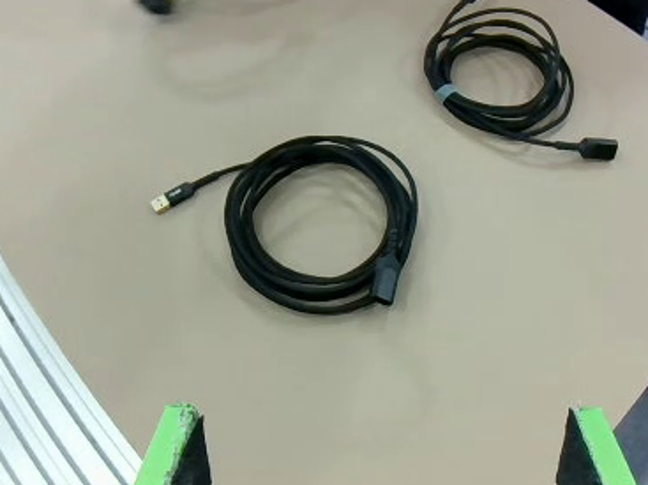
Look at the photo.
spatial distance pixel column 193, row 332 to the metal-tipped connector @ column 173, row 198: 4 in
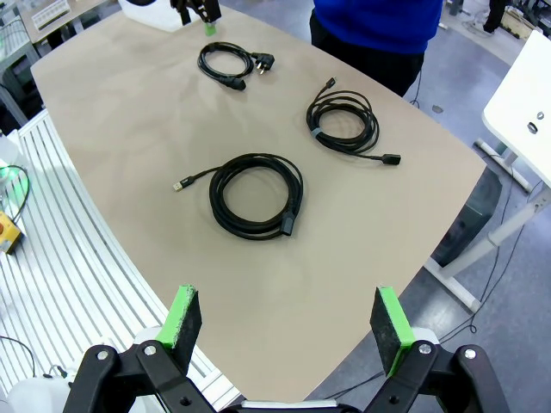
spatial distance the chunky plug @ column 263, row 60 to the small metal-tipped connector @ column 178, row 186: 13 in
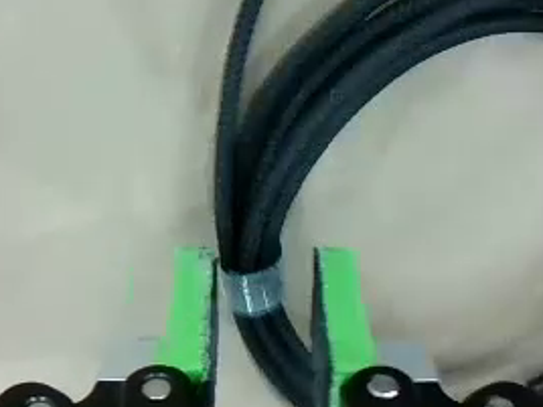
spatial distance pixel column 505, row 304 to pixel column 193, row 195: 4 in
